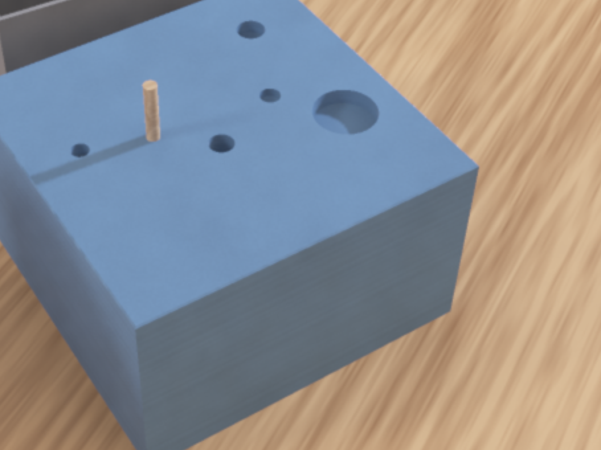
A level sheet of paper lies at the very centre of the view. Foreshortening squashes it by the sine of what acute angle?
47°
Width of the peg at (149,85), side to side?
0.004 m
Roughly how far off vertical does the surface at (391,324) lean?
0°
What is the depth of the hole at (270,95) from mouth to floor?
0.003 m
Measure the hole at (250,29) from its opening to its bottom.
0.005 m
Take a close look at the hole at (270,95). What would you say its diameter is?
0.007 m
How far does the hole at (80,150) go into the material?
0.004 m
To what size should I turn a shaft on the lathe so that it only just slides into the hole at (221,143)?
0.008 m
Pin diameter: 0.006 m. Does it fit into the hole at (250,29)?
Yes
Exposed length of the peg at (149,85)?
0.020 m
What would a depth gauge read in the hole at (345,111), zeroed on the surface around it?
0.006 m
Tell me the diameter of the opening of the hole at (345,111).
0.020 m
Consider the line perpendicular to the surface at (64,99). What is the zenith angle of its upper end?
0°
